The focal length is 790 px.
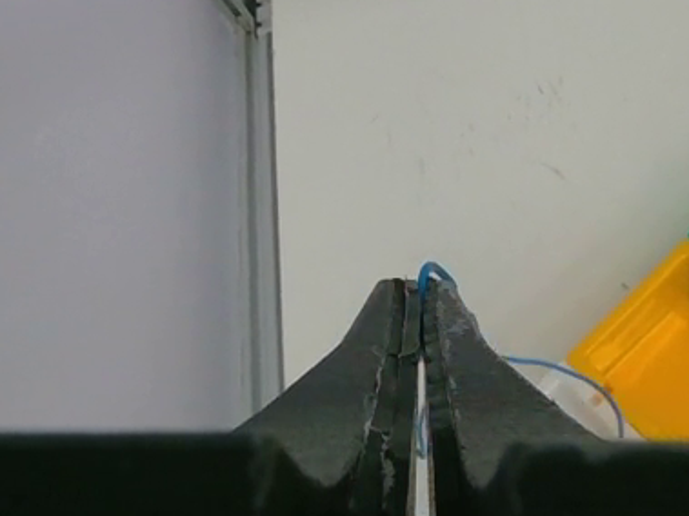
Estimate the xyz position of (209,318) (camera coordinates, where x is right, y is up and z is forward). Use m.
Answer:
(-0.117, -0.053, 0.724)

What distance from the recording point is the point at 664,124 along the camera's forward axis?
642 millimetres

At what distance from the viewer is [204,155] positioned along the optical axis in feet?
2.564

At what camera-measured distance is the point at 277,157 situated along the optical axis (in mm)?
795

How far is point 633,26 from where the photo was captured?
687mm

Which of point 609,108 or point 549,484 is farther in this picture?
point 609,108

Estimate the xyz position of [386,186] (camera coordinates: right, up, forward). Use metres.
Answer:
(0.040, 0.067, 0.731)

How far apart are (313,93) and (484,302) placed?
0.980 ft

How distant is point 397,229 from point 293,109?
192 mm

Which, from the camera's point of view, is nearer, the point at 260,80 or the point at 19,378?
the point at 19,378

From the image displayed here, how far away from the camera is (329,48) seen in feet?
2.702

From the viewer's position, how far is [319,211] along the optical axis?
0.750 metres

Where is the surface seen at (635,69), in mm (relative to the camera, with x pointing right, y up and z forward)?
(260, 167, 671)

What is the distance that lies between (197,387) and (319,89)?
1.056 feet

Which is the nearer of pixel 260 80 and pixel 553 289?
pixel 553 289

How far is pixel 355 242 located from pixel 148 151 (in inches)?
7.67

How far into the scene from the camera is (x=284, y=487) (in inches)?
1.54

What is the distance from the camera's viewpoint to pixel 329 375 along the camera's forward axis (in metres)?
0.097

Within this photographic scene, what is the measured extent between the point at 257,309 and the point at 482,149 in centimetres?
25.7

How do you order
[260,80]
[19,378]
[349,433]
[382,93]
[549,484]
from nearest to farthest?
[549,484] → [349,433] → [19,378] → [382,93] → [260,80]

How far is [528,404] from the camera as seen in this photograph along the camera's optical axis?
0.086 metres

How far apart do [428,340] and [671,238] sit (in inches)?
21.83

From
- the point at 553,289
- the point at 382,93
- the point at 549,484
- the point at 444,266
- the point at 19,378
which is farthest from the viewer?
the point at 382,93
